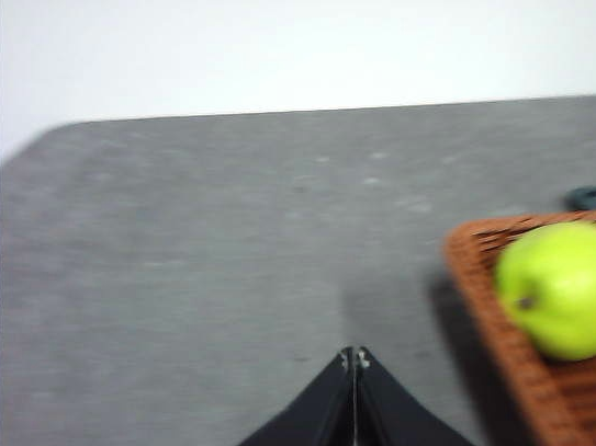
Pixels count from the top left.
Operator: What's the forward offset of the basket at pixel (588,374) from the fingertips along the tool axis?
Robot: Around 0.12 m
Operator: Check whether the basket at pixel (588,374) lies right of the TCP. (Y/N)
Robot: Y
